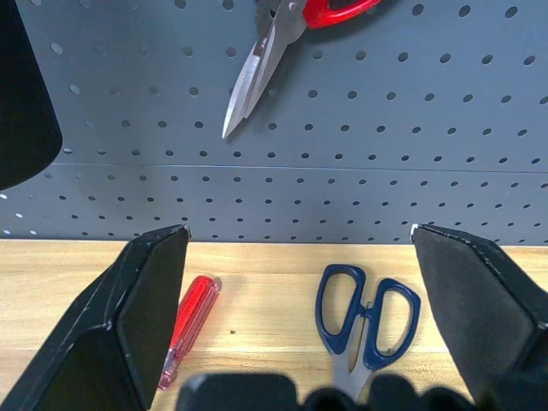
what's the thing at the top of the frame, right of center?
It's a cutting tool with metal blades and a red handle, likely snips or shears, partly out of frame.
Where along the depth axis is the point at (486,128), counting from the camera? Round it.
About 10 inches.
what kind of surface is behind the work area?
It's a grey perforated metal panel, like a pegboard.
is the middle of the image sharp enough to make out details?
Yes, reasonably sharp and well lit.
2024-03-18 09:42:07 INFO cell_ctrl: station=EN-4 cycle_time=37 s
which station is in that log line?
The station in the log line is EN-4.
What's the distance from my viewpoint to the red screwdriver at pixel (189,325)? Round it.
Roughly 10 inches from the viewpoint.
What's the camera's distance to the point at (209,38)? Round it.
8 inches from the camera.
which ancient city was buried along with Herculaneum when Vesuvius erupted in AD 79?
Pompeii
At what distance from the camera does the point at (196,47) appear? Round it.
Approximately 8 inches.
